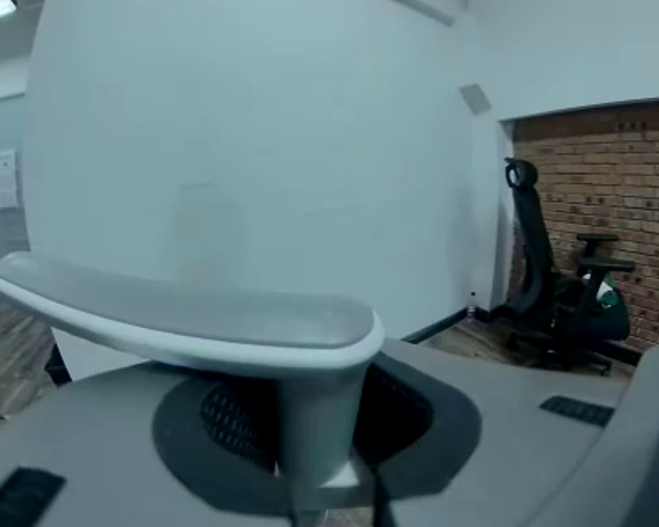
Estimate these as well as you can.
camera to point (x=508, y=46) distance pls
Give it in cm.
Seen from the camera, point (x=508, y=46) lies at a depth of 98.2 cm.
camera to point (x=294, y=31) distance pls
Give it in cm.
Seen from the camera, point (x=294, y=31) lies at a depth of 74.3 cm.
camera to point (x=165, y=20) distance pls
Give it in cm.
Seen from the camera, point (x=165, y=20) lies at a depth of 51.7 cm.
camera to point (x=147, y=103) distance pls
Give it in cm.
Seen from the camera, point (x=147, y=103) lies at a depth of 60.8 cm.
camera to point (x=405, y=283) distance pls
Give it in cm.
Seen from the camera, point (x=405, y=283) lies at a depth of 137.1 cm.
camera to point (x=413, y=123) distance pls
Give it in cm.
Seen from the camera, point (x=413, y=123) lies at a depth of 113.0 cm.
